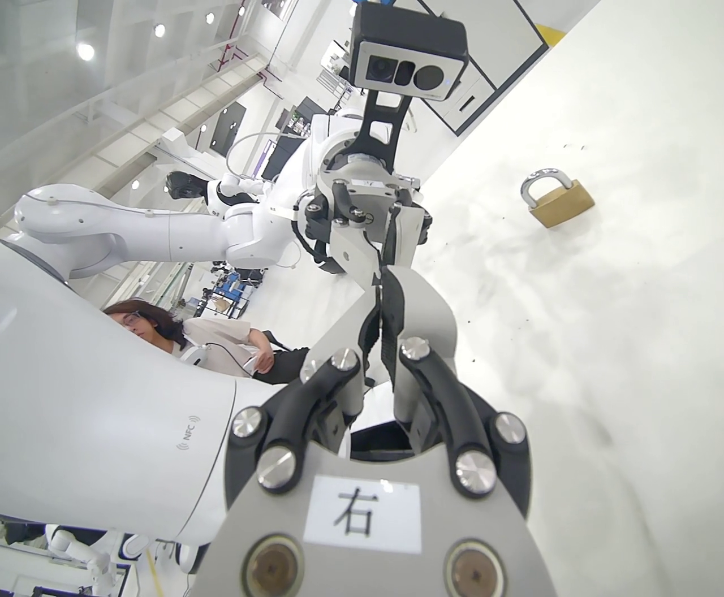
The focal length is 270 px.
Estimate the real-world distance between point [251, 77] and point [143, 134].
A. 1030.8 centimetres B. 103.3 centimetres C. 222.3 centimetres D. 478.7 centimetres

C. 222.3 centimetres

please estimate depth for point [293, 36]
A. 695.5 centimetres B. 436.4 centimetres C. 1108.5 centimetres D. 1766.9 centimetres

B. 436.4 centimetres

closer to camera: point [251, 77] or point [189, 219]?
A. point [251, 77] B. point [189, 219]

B. point [189, 219]

